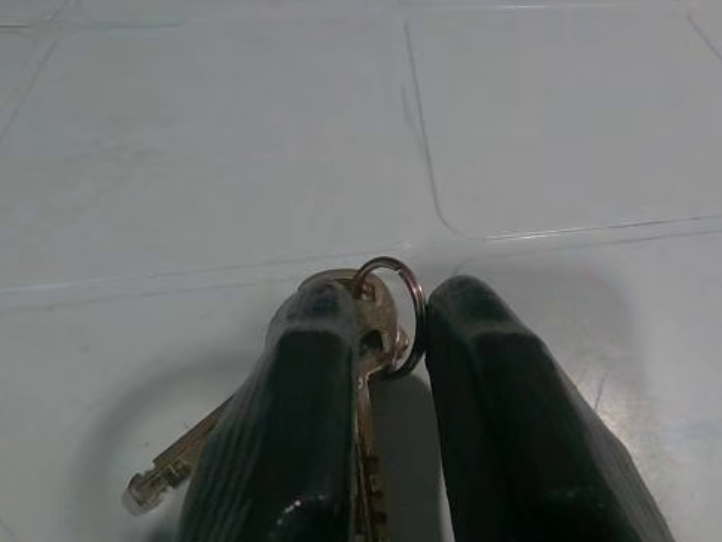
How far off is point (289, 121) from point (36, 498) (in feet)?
0.345

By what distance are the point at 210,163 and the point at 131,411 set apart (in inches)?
2.64

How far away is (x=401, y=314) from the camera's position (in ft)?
0.455

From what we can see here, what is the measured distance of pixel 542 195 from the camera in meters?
0.147

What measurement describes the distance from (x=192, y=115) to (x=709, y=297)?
0.132 metres

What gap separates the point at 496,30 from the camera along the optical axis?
198mm

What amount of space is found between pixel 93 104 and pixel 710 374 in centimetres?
16.3

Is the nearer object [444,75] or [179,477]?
[179,477]

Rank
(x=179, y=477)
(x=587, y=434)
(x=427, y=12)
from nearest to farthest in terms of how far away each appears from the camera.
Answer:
(x=587, y=434)
(x=179, y=477)
(x=427, y=12)

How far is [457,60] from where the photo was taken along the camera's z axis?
0.603ft

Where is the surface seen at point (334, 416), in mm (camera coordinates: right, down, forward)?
(-3, 16, 65)

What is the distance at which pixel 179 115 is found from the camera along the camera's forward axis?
0.161 m

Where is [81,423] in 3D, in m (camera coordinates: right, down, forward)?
(-0.048, 0.027, 0.103)

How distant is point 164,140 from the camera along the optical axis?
15.4 cm

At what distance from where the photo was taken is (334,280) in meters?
0.129

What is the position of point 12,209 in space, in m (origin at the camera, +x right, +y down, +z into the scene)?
(-0.081, -0.014, 0.137)

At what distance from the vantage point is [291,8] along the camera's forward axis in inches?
7.81

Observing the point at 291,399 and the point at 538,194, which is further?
the point at 538,194

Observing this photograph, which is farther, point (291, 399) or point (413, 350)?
point (413, 350)

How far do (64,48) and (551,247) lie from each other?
0.154m

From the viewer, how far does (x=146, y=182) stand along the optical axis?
144 millimetres

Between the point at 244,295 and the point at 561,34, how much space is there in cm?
14.7

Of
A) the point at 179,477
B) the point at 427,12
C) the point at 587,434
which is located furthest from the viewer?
the point at 427,12
